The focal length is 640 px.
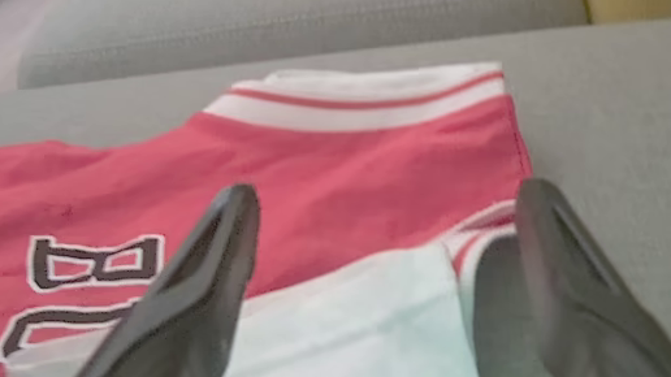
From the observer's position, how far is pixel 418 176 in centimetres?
24.1

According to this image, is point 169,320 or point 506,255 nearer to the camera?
point 169,320

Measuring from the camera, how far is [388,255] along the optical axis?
0.616ft

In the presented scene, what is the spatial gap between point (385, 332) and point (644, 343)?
0.108 m

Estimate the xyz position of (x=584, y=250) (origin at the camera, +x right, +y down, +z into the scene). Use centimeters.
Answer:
(3.5, 0.9, 8.8)

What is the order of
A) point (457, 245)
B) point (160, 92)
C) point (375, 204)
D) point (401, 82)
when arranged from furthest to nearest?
point (160, 92) → point (401, 82) → point (375, 204) → point (457, 245)

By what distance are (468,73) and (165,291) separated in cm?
19.7

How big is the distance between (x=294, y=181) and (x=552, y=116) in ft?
0.402

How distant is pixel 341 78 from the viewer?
27.4 cm

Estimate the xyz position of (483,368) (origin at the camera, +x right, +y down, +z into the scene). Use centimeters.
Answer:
(4.4, 5.4, 19.3)

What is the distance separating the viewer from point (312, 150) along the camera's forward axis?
26.7 centimetres

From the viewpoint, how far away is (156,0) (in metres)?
0.619

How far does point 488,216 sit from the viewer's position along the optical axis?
21.5cm

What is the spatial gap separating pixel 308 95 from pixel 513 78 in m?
0.119

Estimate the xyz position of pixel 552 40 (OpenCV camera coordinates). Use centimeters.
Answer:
(12.5, -8.6, 36.0)

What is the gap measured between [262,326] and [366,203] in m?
0.066

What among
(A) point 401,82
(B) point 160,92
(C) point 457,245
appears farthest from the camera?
(B) point 160,92

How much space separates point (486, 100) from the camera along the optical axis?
0.249 metres

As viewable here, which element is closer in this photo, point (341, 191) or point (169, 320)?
point (169, 320)

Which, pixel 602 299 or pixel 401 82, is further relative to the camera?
pixel 401 82

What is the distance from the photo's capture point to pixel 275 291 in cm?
20.2

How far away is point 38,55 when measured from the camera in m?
0.633

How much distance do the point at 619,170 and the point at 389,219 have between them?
0.315 ft
